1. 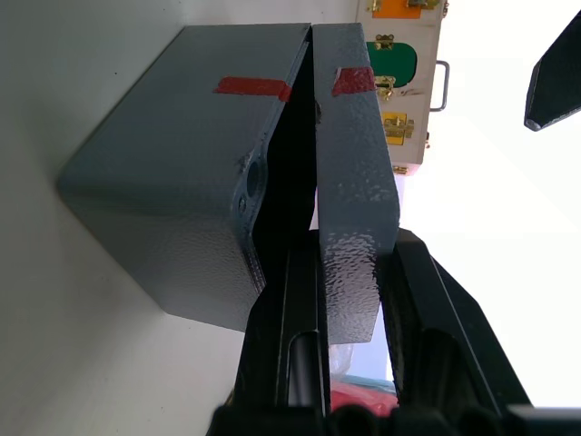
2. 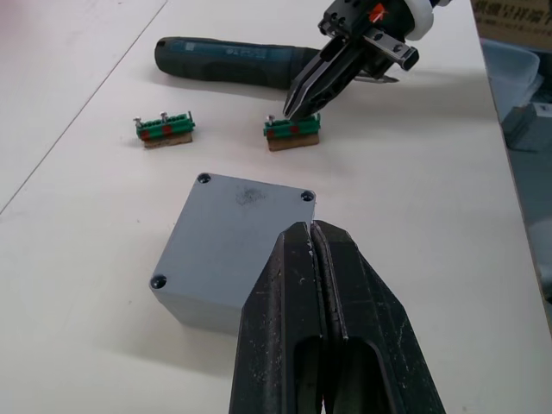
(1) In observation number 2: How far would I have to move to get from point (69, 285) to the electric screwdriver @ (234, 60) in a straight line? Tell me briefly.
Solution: The distance is about 22.8 cm.
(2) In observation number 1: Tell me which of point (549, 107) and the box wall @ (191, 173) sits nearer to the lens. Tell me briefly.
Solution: The box wall @ (191, 173) is closest.
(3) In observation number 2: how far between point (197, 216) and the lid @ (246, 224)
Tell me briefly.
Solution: 2.7 cm or so.
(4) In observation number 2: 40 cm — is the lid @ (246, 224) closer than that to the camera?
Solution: yes
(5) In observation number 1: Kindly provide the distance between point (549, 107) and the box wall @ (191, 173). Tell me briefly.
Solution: I get 15.6 cm.
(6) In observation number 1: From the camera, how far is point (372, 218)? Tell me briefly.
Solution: I'd say 7.0 cm.
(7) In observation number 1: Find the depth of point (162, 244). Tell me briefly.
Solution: Somewhere near 8.2 cm.
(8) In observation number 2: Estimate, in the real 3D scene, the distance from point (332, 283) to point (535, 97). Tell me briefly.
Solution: Estimated: 131.5 cm.
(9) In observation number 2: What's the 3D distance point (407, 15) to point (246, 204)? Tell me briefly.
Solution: Just about 18.5 cm.
